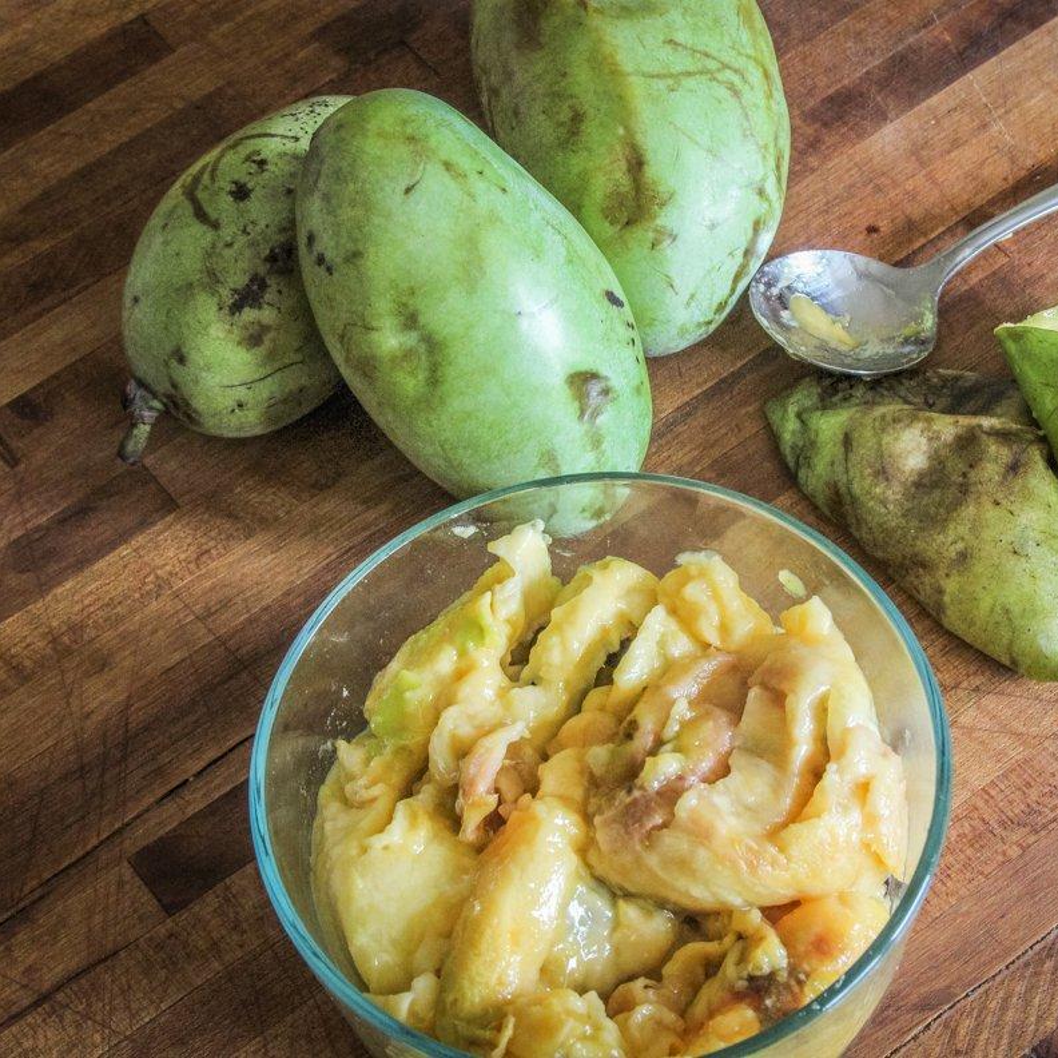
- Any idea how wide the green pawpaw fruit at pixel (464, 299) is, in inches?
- Somewhere near 2.6 inches.
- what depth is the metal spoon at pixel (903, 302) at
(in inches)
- About 25.2 inches.
